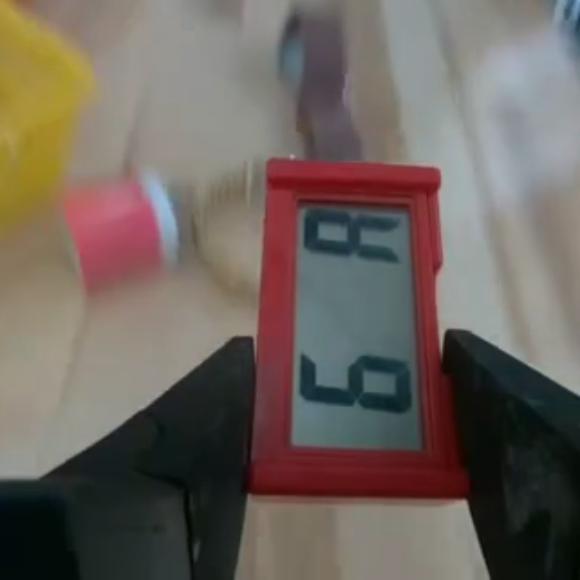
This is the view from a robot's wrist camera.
Query: Moving at the same steady speed straight from the camera, which could the gripper reach first, the red timer or the pink roll?
Result: The red timer.
Query: Reading the image from its top edge downward, does the red timer come after the pink roll?
Result: Yes.
Query: When the pink roll is dragged toward the photo's centre, which side of it leads, left or right?
Result: Right.
Query: In the camera view, does sliding the red timer away from the pink roll mean moving it right or left?
Result: Right.
Query: If the pink roll were picked up and set down right beside the red timer, would it have moved mostly away from the camera or toward the camera?
Result: Toward the camera.
Query: Scanning the photo bottom row first and moving up, which gets encountered later, the red timer or the pink roll?
Result: The pink roll.
